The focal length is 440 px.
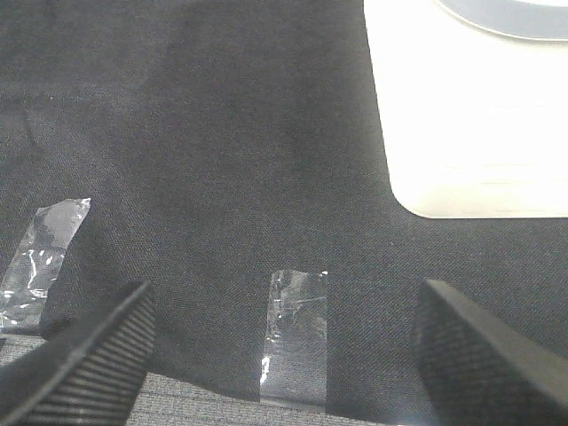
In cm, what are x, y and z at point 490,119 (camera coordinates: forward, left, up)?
(29.8, -13.7, 5.2)

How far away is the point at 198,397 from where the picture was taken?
0.303 metres

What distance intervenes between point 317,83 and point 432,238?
0.198 meters

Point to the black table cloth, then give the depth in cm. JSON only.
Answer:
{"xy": [223, 133], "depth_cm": 42.3}

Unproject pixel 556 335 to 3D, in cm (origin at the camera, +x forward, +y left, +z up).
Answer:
(31.4, -19.1, -9.6)

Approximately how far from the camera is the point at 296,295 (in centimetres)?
33.4

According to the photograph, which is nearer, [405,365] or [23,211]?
[405,365]

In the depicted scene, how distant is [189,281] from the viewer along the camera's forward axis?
34.3 centimetres

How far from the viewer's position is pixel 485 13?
40.6cm

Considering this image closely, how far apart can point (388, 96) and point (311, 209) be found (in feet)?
0.392

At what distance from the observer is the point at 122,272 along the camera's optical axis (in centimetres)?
34.8

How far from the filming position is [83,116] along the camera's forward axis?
437 mm

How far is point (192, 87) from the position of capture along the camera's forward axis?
1.496ft

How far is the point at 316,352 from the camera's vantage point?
0.312m

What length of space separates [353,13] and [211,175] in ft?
0.878

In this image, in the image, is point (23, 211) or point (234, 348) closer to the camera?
point (234, 348)

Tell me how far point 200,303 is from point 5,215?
0.188 meters

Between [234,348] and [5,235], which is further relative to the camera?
[5,235]
